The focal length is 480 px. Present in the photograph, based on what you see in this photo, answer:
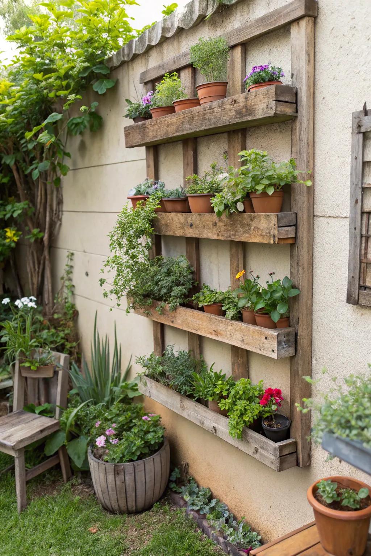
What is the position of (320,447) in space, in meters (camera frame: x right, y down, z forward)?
(0.60, 0.75, 2.12)

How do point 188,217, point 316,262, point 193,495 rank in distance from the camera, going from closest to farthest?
point 316,262 → point 188,217 → point 193,495

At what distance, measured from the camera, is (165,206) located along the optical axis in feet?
8.98

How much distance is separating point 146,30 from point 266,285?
1.81m

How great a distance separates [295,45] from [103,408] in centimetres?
259

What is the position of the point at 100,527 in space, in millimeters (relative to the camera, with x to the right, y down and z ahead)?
(-500, 1479, 2822)

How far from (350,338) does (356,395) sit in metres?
0.45

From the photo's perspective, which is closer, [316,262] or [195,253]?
[316,262]

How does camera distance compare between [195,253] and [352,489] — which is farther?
[195,253]

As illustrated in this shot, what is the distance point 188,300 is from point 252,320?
1.79ft

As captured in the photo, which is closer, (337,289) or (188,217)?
(337,289)

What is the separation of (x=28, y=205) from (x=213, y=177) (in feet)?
8.60

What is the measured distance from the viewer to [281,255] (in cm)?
222

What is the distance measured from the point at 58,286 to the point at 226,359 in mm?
2574

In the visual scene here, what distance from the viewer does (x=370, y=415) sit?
1.39 meters

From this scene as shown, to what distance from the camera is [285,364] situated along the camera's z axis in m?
2.27

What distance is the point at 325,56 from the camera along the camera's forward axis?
191 centimetres

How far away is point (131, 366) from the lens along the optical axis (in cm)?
368

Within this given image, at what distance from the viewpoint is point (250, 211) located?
7.07 ft

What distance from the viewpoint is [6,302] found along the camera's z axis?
4.05 meters

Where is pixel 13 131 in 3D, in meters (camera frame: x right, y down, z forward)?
(-1.48, -1.26, 4.10)

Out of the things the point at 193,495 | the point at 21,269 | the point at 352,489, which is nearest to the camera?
the point at 352,489

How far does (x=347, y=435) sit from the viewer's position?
1.37m
